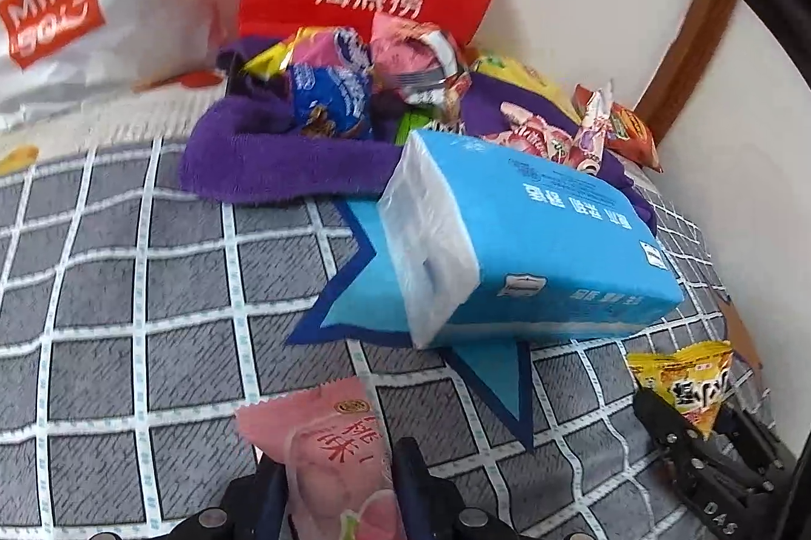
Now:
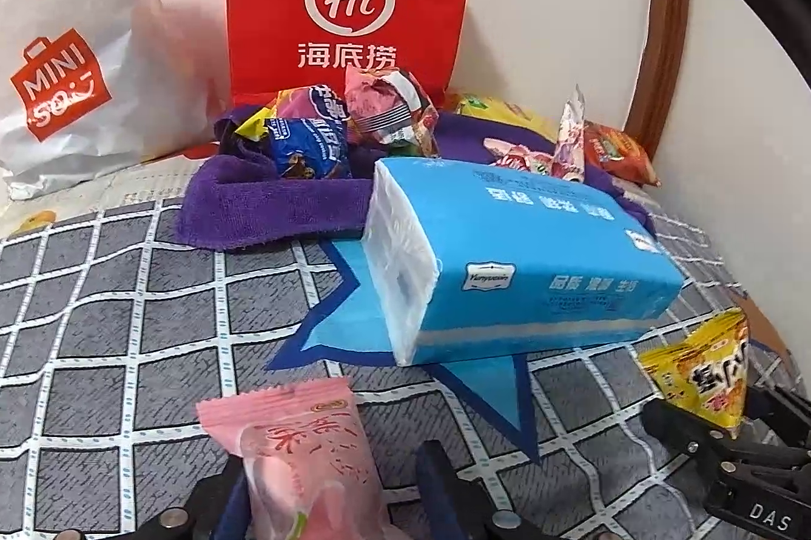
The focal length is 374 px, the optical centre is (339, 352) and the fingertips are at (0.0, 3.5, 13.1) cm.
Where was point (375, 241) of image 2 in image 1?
[397, 213]
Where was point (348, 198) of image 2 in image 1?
[371, 161]
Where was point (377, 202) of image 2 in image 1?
[406, 175]
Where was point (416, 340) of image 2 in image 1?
[439, 330]
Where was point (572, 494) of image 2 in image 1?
[558, 484]
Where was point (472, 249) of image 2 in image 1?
[511, 257]
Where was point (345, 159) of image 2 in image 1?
[367, 114]
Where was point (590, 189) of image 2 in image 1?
[609, 187]
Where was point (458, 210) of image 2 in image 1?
[497, 208]
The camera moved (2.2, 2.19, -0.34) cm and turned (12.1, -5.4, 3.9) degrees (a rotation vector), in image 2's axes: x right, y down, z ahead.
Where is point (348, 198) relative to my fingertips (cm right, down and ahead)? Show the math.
In image 1: (371, 161)
Lens distortion: too large to triangulate
Estimated depth: about 17.8 cm
Right of the camera: about 0.5 cm
Down from the camera: about -7.8 cm
Offset = (right, down, depth) - fingertips = (0.5, -7.8, 17.8) - (0.0, 3.5, 13.1) = (0.5, -11.3, 4.7) cm
Would the fingertips close on that exact spot? no
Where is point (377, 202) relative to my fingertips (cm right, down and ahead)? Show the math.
In image 1: (406, 175)
Lens distortion: too large to triangulate
Estimated depth: about 16.4 cm
Right of the camera: about 1.8 cm
Down from the camera: about -7.0 cm
Offset = (right, down, depth) - fingertips = (1.8, -7.0, 16.4) - (0.0, 3.5, 13.1) = (1.8, -10.5, 3.3) cm
Would the fingertips close on that exact spot? no
